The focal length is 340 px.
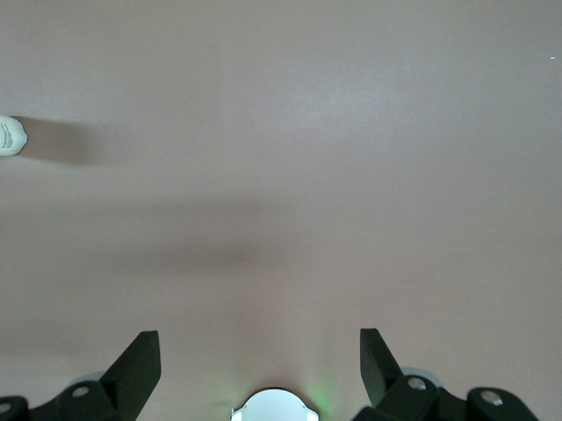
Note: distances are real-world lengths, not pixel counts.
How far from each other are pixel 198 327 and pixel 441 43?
71.4cm

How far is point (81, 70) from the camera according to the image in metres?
0.61

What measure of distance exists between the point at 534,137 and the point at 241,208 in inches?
22.15

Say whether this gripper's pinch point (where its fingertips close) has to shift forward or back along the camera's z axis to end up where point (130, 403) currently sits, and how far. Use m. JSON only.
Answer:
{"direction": "back", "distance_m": 0.043}

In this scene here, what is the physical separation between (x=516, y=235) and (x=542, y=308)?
17.1 centimetres

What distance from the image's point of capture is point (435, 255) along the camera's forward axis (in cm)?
67.0

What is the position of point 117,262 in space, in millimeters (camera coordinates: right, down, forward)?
(-333, 102, 679)

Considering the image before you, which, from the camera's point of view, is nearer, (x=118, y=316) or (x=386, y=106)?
(x=386, y=106)

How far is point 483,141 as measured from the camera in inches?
24.64

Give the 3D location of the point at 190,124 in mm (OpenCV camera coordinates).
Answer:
(-169, -160, 624)

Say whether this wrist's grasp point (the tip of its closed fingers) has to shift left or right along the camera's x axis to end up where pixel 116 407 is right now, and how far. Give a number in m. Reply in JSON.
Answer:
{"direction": "left", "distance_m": 0.045}

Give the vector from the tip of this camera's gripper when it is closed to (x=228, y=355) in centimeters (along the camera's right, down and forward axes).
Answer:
(-10.4, 24.5, 55.3)

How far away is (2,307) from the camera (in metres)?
0.70

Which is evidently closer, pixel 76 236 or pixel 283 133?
pixel 283 133

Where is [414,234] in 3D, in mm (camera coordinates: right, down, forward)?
(257, 44, 662)

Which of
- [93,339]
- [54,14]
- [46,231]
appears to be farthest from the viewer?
[93,339]

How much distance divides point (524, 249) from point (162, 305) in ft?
2.42

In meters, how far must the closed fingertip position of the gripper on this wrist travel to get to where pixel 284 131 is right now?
0.51

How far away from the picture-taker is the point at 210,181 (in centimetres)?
64.4

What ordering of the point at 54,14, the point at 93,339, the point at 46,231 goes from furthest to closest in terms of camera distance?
the point at 93,339, the point at 46,231, the point at 54,14

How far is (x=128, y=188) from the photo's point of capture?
2.126ft

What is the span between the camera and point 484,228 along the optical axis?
65.8cm

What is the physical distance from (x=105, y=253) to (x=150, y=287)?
11.1 centimetres

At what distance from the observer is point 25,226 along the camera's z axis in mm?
664

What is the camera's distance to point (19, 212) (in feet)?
2.16

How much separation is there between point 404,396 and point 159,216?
62.6 cm
